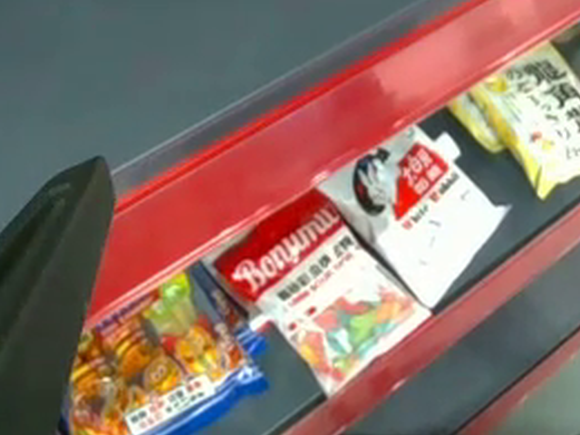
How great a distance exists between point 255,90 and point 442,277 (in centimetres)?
45.3

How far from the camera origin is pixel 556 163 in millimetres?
759

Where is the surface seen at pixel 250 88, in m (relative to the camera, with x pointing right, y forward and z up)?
(-0.015, 0.302, 0.053)

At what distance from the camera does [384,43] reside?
315mm

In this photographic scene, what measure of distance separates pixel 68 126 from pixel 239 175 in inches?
2.79

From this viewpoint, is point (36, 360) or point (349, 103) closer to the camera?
point (36, 360)

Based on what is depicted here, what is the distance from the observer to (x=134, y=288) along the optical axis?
0.289m

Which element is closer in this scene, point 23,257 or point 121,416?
point 23,257

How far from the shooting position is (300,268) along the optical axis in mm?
681

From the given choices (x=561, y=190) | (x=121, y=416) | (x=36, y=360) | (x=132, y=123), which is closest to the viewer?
(x=36, y=360)

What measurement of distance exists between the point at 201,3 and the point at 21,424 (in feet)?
0.888

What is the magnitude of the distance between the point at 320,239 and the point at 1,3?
40.0cm

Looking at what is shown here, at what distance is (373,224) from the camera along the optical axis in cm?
70.8

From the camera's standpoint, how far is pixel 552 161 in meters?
0.759

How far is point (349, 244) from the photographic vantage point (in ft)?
2.260

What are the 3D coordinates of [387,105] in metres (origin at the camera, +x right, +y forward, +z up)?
(0.044, 0.322, 0.049)

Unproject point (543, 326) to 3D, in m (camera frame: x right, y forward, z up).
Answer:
(0.399, 1.121, -0.172)

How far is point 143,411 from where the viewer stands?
62.6cm

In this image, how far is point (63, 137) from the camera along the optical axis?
29.5cm

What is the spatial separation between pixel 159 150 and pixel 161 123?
0.052 feet

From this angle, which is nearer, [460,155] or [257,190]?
[257,190]

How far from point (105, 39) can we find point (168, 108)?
0.173 ft

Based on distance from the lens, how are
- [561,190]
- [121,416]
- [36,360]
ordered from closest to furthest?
[36,360]
[121,416]
[561,190]
